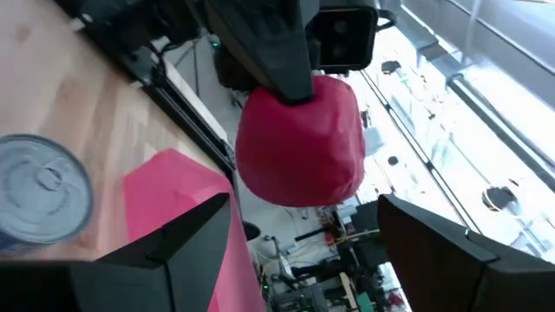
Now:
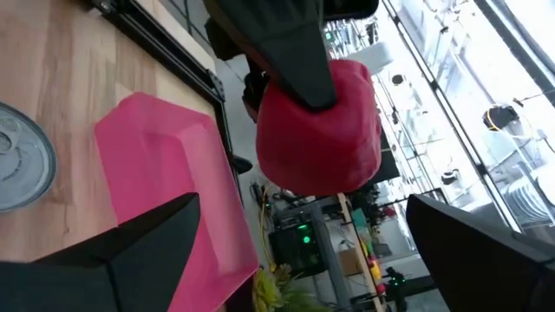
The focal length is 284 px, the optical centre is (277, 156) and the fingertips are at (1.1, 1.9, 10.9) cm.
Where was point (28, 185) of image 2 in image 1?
[67, 222]
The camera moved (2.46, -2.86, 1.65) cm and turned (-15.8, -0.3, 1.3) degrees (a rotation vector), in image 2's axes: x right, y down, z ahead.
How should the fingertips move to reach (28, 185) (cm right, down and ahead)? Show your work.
Same point in image 1: (67, 222)
Lens distortion: small
Without the rotation = (67, 222) rotated by (15.8, 0.3, -1.3) degrees = (76, 147)
Shift in x = 76 − 28 = 48 px
Pixels from centre = 76 − 277 = -201 px
Depth = (focal length × move right − pixels from centre × move ahead) / shift = (284 × 2.46 − (-201) × 1.65) / 48 = (698.64 − (-331.65)) / 48 = 1030.29 / 48 = 21.5 cm
Right of the camera ≈ -19.1 cm
Down from the camera ≈ 2.2 cm
From the fingertips = (right, down, depth) − fingertips = (-19.1, 2.2, 21.5) − (1.1, 1.9, 10.9) = (-20.2, 0.3, 10.6) cm
Is that point where the fingertips would close? no
